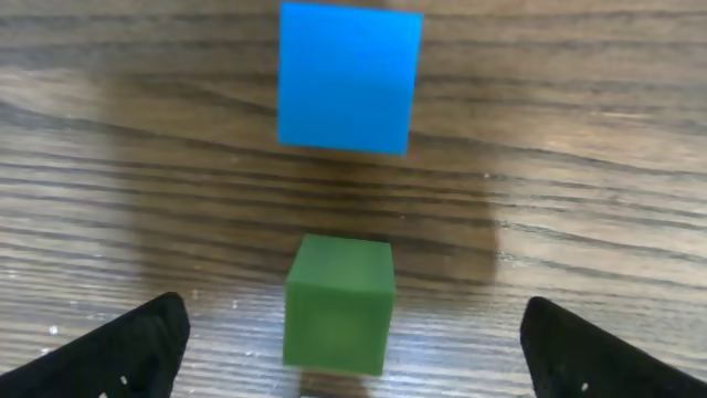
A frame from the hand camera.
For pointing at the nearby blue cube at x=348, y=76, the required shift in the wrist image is up.
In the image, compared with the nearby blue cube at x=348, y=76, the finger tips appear lower.
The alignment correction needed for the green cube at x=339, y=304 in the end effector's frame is 0 centimetres left and 1 centimetre up.
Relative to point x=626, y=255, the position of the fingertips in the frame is lower.
